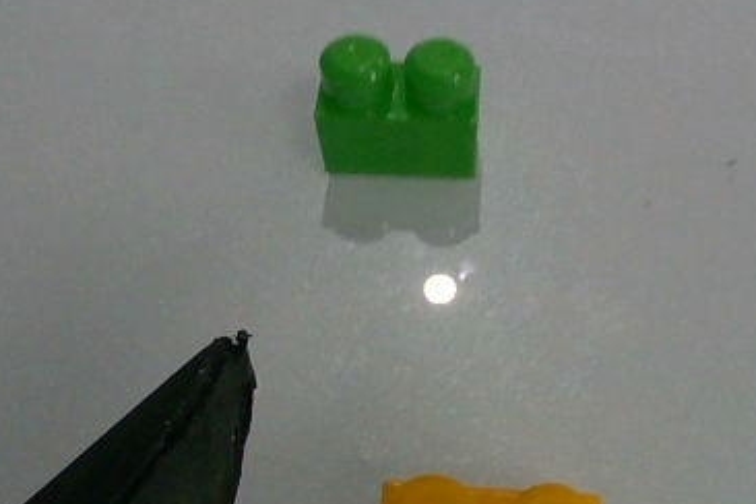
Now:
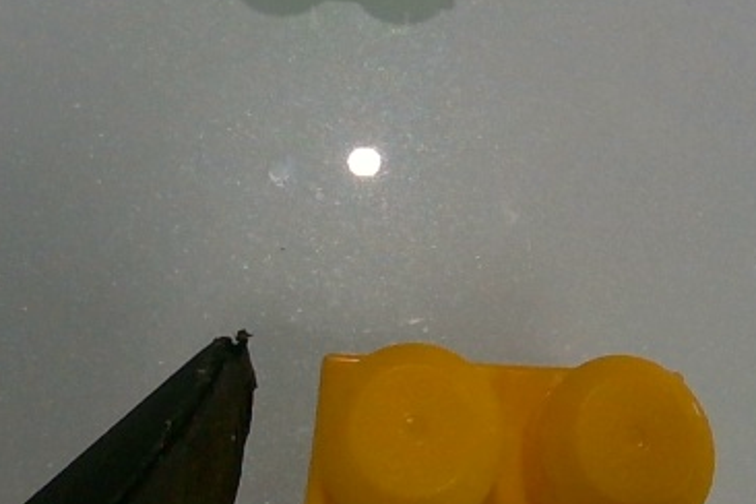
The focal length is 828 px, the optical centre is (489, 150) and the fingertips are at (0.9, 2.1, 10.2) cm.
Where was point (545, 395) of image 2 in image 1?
out of view
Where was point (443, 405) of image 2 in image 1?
out of view
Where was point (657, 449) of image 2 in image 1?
out of view
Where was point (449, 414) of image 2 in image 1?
out of view
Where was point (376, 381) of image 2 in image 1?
[410, 495]
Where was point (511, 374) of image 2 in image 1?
[492, 494]
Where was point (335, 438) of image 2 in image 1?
out of view
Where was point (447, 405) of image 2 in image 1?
out of view
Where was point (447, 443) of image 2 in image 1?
out of view
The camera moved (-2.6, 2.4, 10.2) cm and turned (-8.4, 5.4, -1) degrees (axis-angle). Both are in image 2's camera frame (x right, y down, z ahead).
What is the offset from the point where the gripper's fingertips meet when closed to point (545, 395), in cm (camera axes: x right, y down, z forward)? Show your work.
Match in image 1: out of view, so can't triangulate
Depth by eye ≈ 12.7 cm
Right of the camera = (x − centre x) × depth / focal length = (545 − 489) × 12.7 / 828 = 0.9 cm
Down from the camera = (y − centre y) × depth / focal length = (395 − 150) × 12.7 / 828 = 3.8 cm
From the fingertips = (right, down, depth) − fingertips = (0.9, 3.8, 12.7) − (0.9, 2.1, 10.2) = (0.0, 1.7, 2.5) cm
Would the fingertips close on that exact spot? no
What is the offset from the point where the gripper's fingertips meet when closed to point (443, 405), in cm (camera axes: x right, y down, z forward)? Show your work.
Match in image 1: out of view, so can't triangulate
Depth by eye ≈ 11.8 cm
Right of the camera = (x − centre x) × depth / focal length = (443 − 489) × 11.8 / 828 = -0.7 cm
Down from the camera = (y − centre y) × depth / focal length = (405 − 150) × 11.8 / 828 = 3.6 cm
From the fingertips = (right, down, depth) − fingertips = (-0.7, 3.6, 11.8) − (0.9, 2.1, 10.2) = (-1.6, 1.5, 1.6) cm
Would the fingertips close on that exact spot? no
